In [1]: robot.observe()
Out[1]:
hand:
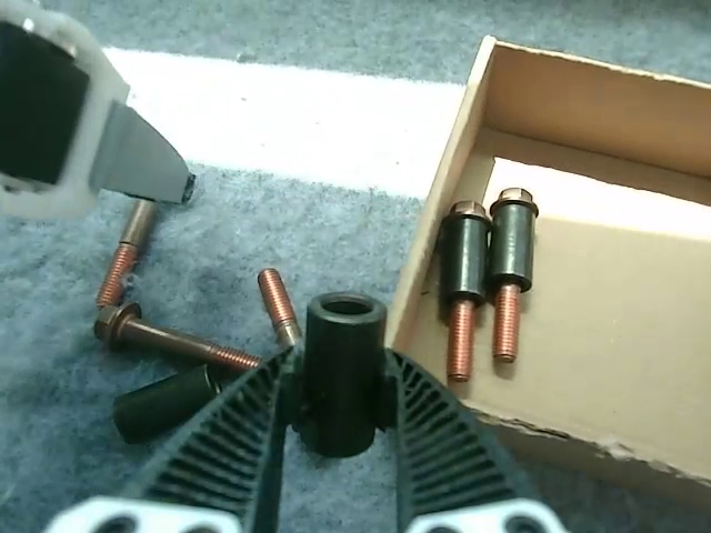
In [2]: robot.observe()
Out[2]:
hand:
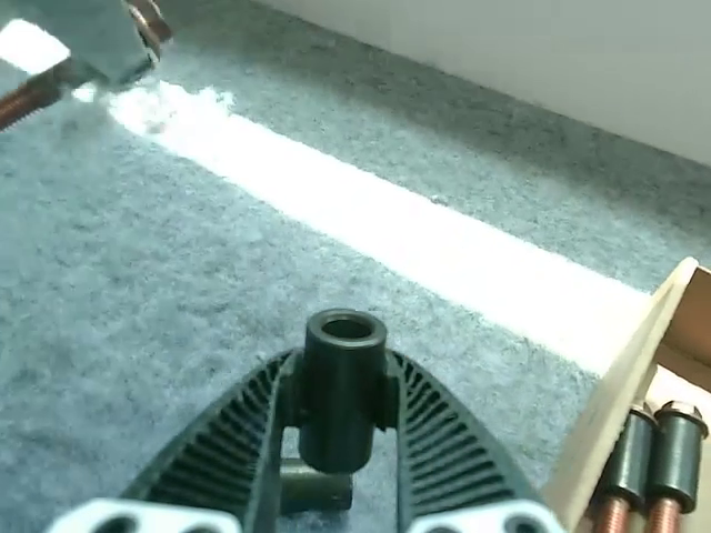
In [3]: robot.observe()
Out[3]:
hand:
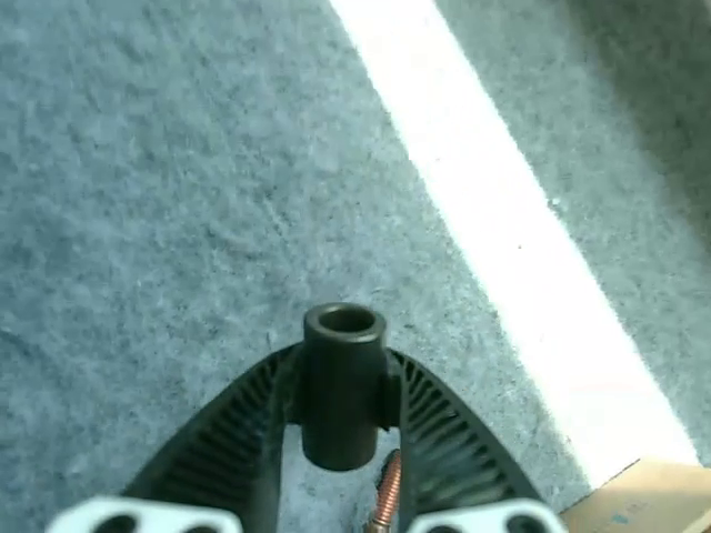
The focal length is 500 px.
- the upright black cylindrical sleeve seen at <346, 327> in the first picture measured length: 38 millimetres
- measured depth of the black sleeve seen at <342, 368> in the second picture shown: 112 millimetres
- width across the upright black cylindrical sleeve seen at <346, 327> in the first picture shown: 19 millimetres
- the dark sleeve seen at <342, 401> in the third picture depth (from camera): 117 millimetres
